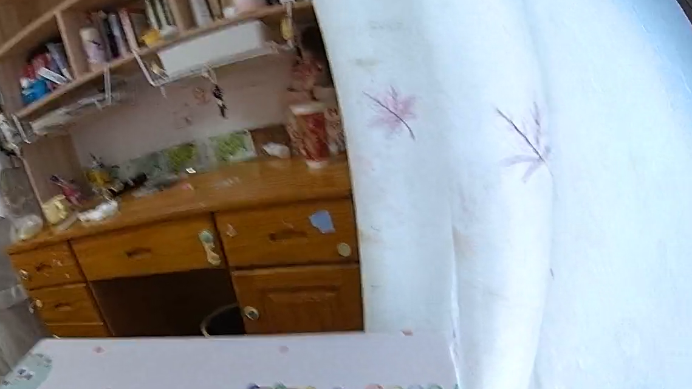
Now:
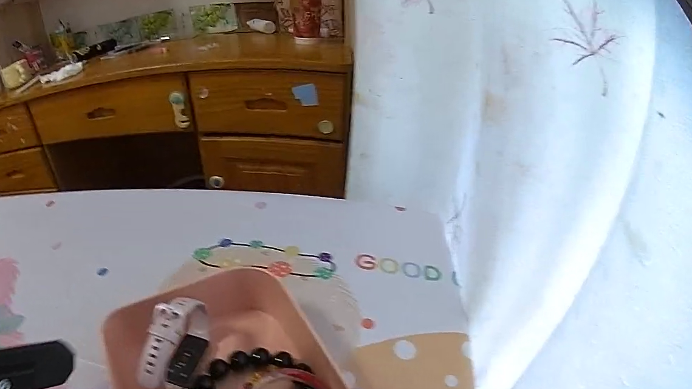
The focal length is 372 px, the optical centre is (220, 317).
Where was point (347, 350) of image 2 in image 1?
out of view
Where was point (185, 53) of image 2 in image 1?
[210, 188]
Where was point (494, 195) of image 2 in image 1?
[472, 322]
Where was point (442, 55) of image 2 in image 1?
[426, 179]
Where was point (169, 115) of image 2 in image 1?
[201, 253]
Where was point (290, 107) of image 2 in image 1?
[310, 236]
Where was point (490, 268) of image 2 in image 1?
[478, 384]
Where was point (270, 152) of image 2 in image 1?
[297, 280]
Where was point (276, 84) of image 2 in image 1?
[294, 215]
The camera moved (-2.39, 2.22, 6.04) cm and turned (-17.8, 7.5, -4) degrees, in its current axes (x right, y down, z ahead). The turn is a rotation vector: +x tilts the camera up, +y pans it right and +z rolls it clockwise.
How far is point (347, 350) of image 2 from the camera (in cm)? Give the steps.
Match in image 1: out of view, so can't triangulate
Depth ≈ 26.5 cm
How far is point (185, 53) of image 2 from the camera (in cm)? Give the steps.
Match in image 1: (210, 188)
Lens distortion: too large to triangulate
Depth ≈ 74.5 cm
